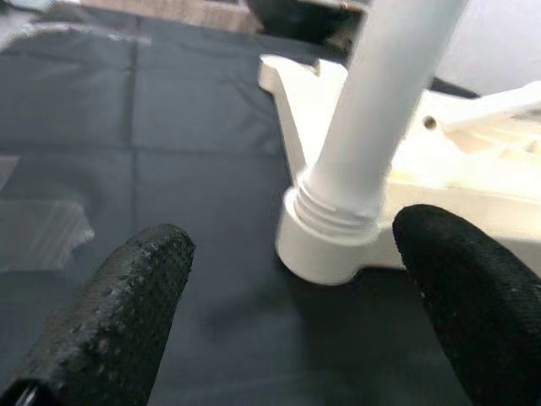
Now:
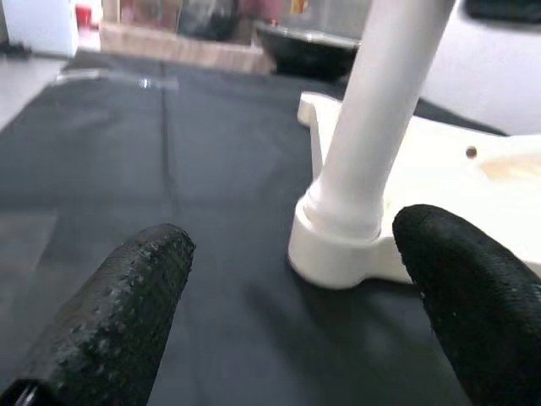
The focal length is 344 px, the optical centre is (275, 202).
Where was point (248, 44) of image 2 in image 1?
[235, 2]
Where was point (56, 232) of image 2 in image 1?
[14, 172]
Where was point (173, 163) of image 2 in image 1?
[137, 115]
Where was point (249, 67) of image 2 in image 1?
[236, 26]
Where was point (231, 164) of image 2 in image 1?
[194, 118]
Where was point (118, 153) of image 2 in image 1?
[83, 104]
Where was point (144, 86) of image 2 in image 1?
[114, 40]
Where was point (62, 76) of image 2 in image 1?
[32, 28]
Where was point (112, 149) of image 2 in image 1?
[77, 100]
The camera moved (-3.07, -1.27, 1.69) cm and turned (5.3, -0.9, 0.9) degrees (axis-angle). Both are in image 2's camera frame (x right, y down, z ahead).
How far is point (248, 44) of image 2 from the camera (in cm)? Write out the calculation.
In image 1: (235, 2)
Lens distortion: small
With the camera's turn undone = (235, 2) rotated by (-5.3, 0.9, -0.9) degrees = (239, 43)
Shift in x = 239 − 248 = -9 px, too small to triangulate
Depth ≈ 112.4 cm
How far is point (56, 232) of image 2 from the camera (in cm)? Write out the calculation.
In image 1: (14, 172)
Lens distortion: small
With the camera's turn undone = (14, 172) rotated by (-5.3, 0.9, -0.9) degrees = (23, 208)
Shift in x = 23 − 56 = -33 px
Pixels from centre = 23 − 275 = -252 px
Depth = (focal length × move right − pixels from centre × move ahead) ÷ shift = (344 × (-3.07) − (-252) × 1.69) ÷ (-33) = (-1056.08 − (-425.88)) ÷ (-33) = -630.2 ÷ (-33) = 19.1 cm
